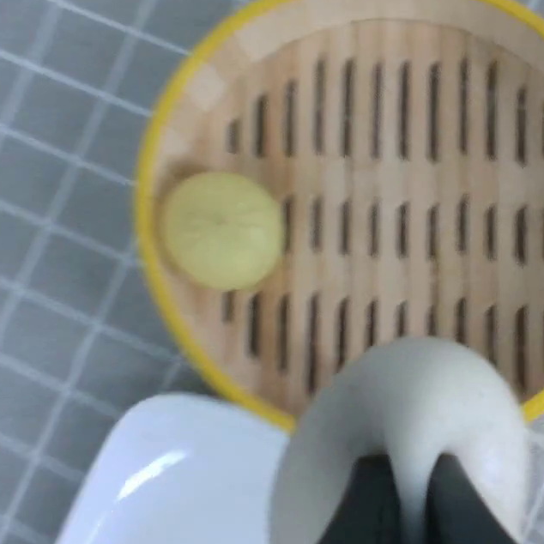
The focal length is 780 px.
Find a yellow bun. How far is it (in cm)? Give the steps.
Position in the image: (219, 210)
Opposite edges: (160, 231), (282, 231)
Span in pixels = 282 - 160 = 122 px
Actual span ≈ 5.5 cm
Distance = focal length × actual span / span in pixels = 780 × 5.5 / 122 = 35.2 cm
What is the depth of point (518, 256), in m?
0.363
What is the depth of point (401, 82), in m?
0.378
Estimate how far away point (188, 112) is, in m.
0.363
